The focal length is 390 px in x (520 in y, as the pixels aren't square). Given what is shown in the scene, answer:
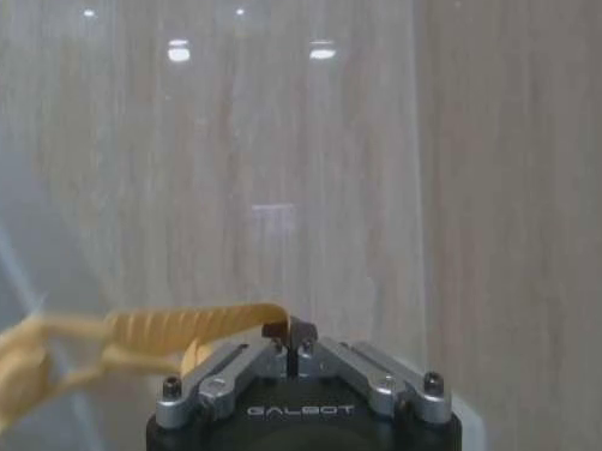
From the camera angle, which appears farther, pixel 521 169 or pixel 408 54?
pixel 408 54

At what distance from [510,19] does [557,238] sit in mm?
195

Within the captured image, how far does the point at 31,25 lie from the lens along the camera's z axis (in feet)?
1.894

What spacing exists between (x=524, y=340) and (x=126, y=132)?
0.577 meters

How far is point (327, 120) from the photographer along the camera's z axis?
0.607 metres

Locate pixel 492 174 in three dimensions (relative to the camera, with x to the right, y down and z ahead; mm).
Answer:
(240, -49, 505)

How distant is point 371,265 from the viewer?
592 millimetres

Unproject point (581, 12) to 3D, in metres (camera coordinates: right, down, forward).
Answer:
(0.254, -0.145, 0.366)

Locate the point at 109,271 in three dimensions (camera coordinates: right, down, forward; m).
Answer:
(-0.292, 0.053, 0.573)

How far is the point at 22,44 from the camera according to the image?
0.574 m

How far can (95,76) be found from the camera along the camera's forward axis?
1.920 feet

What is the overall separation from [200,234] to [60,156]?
0.237 meters

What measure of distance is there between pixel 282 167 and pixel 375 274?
185mm

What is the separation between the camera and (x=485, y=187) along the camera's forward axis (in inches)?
20.36

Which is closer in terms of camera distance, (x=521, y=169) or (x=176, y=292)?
(x=521, y=169)

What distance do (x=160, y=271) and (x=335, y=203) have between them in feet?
0.910

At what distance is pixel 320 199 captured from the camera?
1.954ft

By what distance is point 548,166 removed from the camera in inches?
16.33

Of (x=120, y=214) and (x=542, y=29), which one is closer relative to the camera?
(x=542, y=29)

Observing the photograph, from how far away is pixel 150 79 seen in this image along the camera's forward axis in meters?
0.592

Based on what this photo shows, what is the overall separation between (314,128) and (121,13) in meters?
0.338
